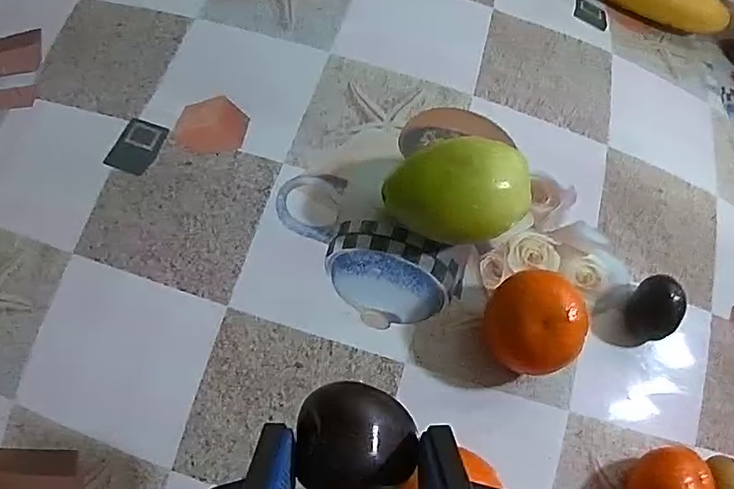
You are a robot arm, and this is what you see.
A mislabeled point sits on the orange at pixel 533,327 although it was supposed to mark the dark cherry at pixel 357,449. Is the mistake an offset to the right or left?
Right.
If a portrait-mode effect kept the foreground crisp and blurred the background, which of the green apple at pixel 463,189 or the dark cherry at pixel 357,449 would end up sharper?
The dark cherry.
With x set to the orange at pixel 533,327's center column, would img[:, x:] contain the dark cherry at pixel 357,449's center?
No.
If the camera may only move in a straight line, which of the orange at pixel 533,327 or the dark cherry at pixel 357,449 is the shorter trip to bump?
The dark cherry.
